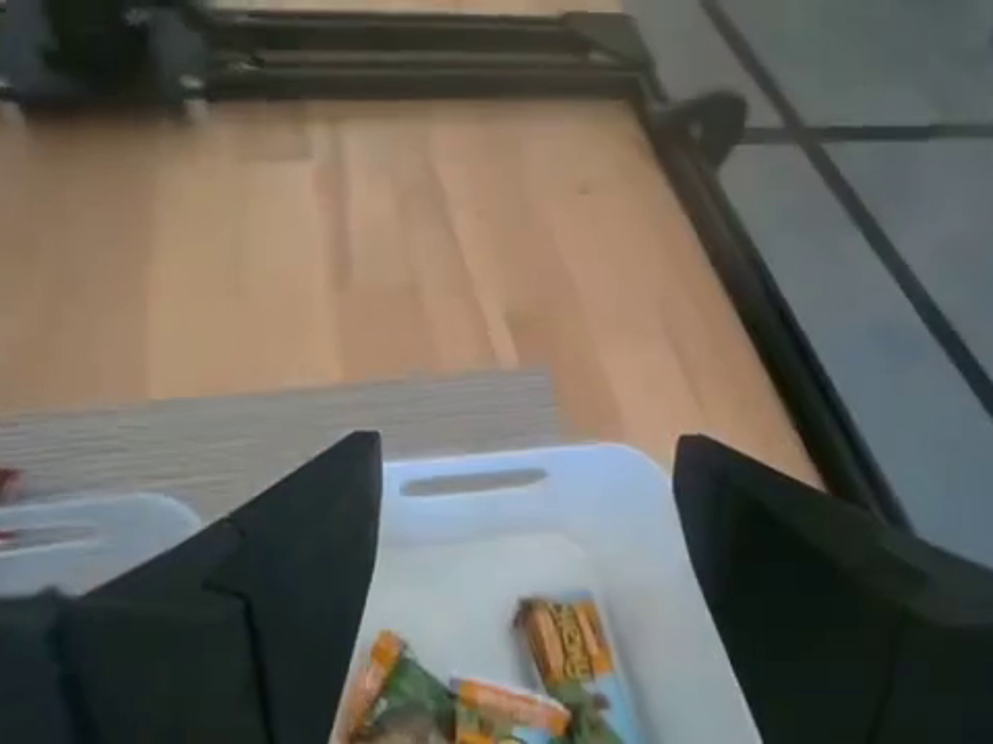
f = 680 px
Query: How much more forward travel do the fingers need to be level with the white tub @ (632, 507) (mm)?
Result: The fingertips would come level with the white tub @ (632, 507) after a forward move of 133 mm.
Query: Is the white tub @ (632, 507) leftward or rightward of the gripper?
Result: To center on the white tub @ (632, 507), the arm must translate right.
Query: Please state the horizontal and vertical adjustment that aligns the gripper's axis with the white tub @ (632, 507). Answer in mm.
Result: In the gripper's own frame, pointing the fingers straight at the white tub @ (632, 507) calls for a shift of 54 mm to the right and 86 mm down.
